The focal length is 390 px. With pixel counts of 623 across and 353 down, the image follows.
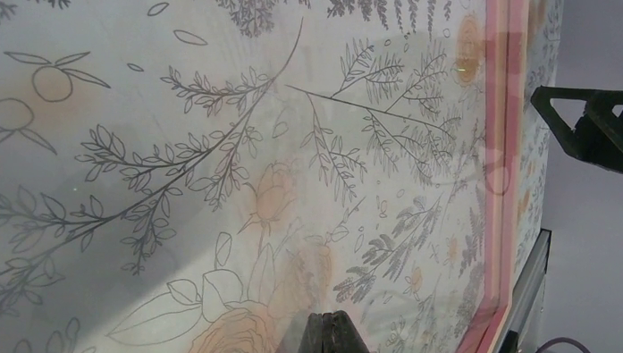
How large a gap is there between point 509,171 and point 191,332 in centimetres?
27.6

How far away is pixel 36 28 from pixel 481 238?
0.324 m

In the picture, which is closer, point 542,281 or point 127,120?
point 127,120

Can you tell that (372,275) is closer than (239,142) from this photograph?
No

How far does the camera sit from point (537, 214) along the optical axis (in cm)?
52.1

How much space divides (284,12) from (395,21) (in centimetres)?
6.8

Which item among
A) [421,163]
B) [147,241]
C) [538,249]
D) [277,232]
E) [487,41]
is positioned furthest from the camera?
[538,249]

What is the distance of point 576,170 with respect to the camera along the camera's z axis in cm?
55.3

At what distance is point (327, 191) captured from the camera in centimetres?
14.7

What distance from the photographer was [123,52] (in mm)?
83

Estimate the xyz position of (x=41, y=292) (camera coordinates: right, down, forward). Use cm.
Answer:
(-5.5, 2.3, 7.7)

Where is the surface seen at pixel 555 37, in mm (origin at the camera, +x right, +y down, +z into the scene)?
(271, -155, 430)

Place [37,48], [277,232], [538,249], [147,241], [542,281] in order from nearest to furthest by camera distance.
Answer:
[37,48]
[147,241]
[277,232]
[538,249]
[542,281]

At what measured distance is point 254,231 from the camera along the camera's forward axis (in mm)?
120

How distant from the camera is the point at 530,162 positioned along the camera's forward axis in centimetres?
43.0

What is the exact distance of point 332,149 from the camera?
0.477ft

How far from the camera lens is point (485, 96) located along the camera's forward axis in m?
0.274

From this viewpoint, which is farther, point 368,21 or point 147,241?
point 368,21

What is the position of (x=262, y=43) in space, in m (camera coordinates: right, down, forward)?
(-0.014, -0.038, 0.112)

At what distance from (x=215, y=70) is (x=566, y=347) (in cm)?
83.5

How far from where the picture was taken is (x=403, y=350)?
0.226 metres

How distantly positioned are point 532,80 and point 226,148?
1.192ft

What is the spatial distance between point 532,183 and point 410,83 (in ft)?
1.157
